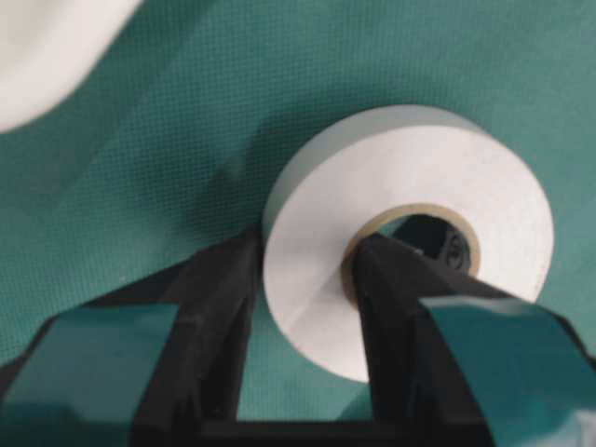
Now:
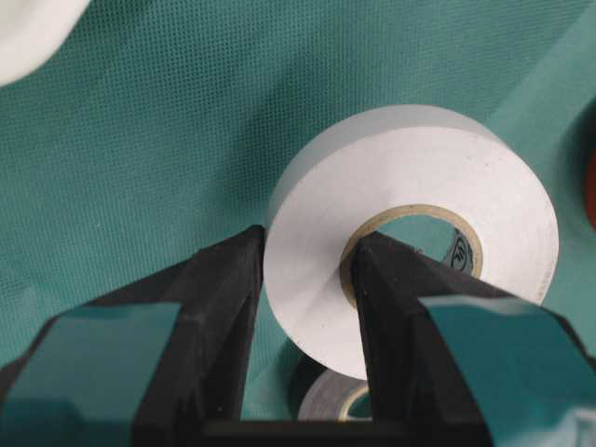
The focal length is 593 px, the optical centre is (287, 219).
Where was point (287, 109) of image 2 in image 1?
hidden
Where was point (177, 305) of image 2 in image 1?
on the gripper
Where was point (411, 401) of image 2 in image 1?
on the gripper
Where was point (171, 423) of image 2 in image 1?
on the gripper
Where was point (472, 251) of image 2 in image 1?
moved
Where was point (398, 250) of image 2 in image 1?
on the gripper
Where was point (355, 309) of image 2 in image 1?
moved
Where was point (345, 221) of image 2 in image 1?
moved
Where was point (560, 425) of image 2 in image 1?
on the gripper
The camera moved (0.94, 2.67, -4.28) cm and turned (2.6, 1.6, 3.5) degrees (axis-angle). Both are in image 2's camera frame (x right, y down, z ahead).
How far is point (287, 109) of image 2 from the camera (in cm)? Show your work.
Same point in image 1: hidden, so can't triangulate
Estimated depth ~ 20.1 cm
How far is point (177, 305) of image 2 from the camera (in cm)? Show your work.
Same point in image 1: it moves with the camera, so can't triangulate
Estimated depth ~ 9.8 cm
